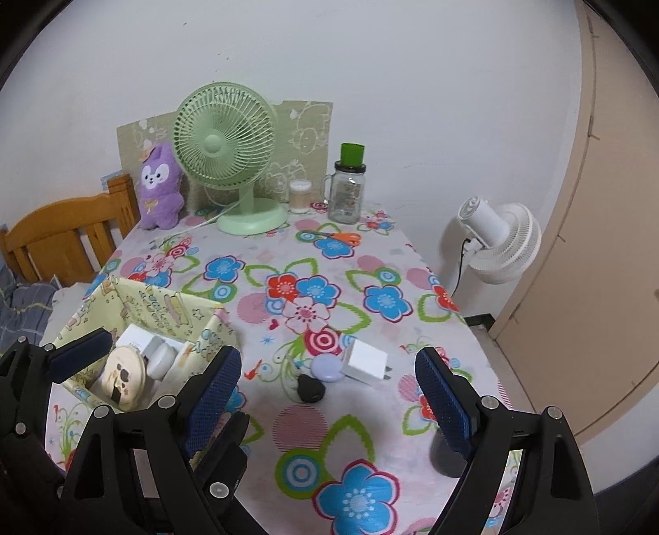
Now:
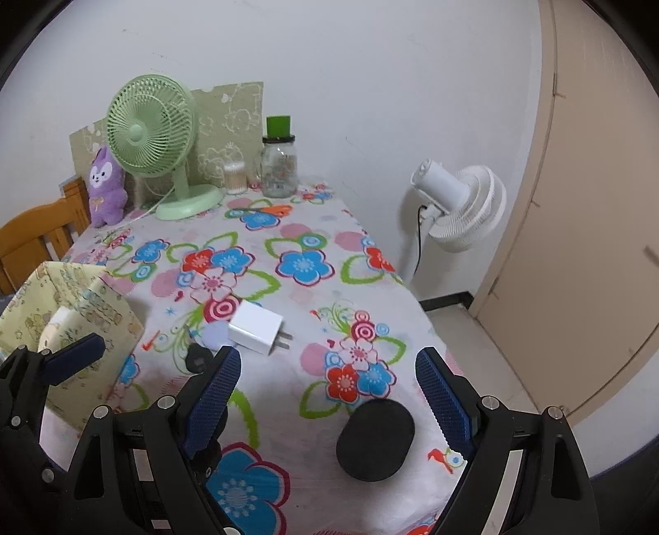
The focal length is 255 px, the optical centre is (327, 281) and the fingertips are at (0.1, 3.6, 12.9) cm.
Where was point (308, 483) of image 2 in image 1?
[412, 484]
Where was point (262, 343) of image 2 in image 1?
[375, 377]
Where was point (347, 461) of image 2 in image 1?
[438, 465]
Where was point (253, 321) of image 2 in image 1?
[367, 359]
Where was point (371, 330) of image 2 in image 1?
[447, 364]
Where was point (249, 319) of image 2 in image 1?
[364, 357]
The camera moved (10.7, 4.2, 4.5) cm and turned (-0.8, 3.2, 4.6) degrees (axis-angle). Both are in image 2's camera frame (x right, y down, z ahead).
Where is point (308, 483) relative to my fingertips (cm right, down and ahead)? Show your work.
In image 1: (412, 484)
Lens distortion: too large to triangulate
Estimated depth ≈ 14.8 cm
Right of the camera ≈ -1.4 cm
Down from the camera ≈ 15.4 cm
From the fingertips = (right, down, depth) - fingertips = (-1.4, 15.4, 14.8) - (0.1, 3.6, 12.9) = (-1.5, 11.8, 1.9) cm
Would the fingertips close on that exact spot? no
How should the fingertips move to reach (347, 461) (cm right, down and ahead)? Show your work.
In image 1: (438, 465)
Lens distortion: too large to triangulate
Estimated depth ≈ 14.9 cm
Right of the camera ≈ 1.5 cm
Down from the camera ≈ 12.9 cm
From the fingertips = (right, down, depth) - fingertips = (1.5, 12.9, 14.9) - (0.1, 3.6, 12.9) = (1.4, 9.3, 2.0) cm
Would the fingertips close on that exact spot? no
